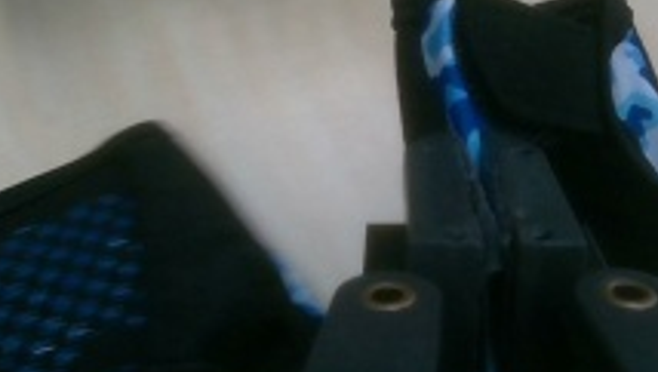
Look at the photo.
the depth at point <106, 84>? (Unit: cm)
Roughly 25 centimeters.
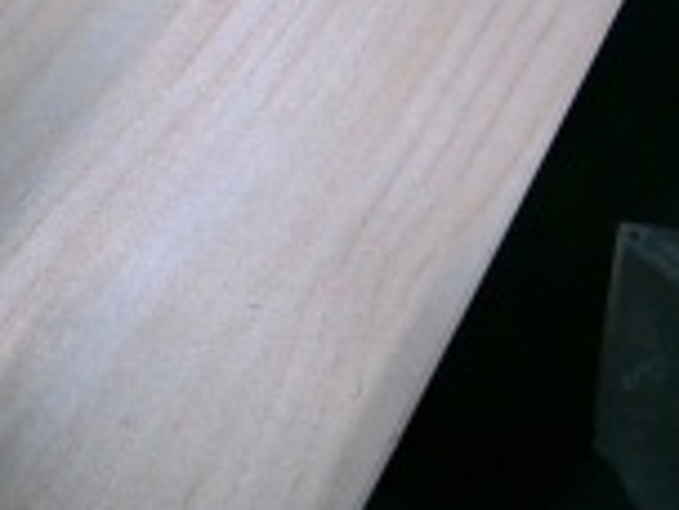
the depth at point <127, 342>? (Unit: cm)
Roughly 12 centimeters.
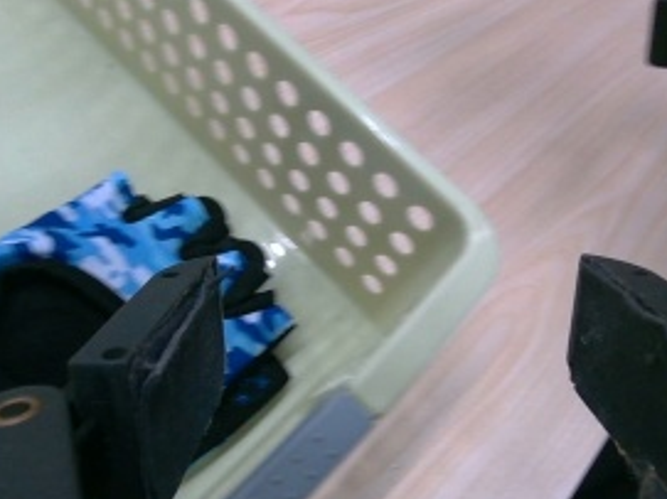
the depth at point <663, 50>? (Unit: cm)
Roughly 16 centimeters.
